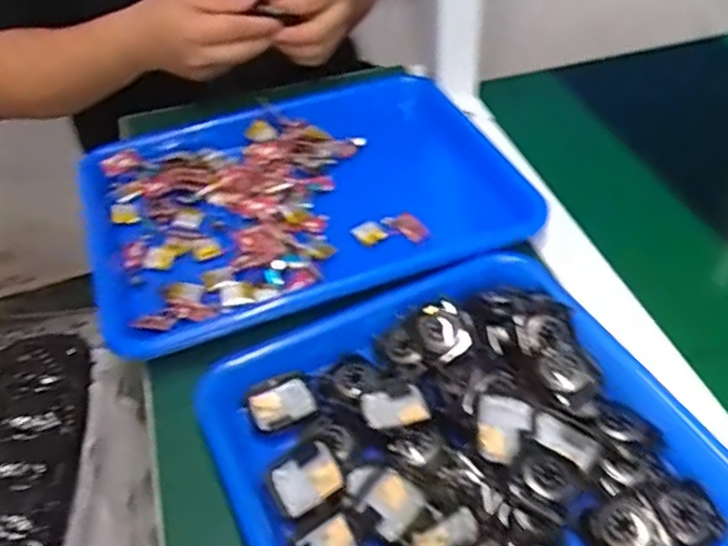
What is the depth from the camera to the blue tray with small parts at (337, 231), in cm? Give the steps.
Opposite edges: (102, 334), (540, 195)
Real size parallel to the image plane ≈ 38.8 cm
Size in the image = sqrt((540 - 102)^2 + (334 - 195)^2) = 460 px
Focal length ≈ 700 px
Distance = focal length * real size / size in the image = 700 * 38.8 / 460 = 59.0 cm
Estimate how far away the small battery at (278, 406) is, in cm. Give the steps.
Opposite edges: (249, 415), (310, 390)
Real size parallel to the image plane ≈ 4.2 cm
Size in the image = sqrt((310 - 249)^2 + (415 - 390)^2) = 66 px
Distance = focal length * real size / size in the image = 700 * 4.2 / 66 = 44.5 cm
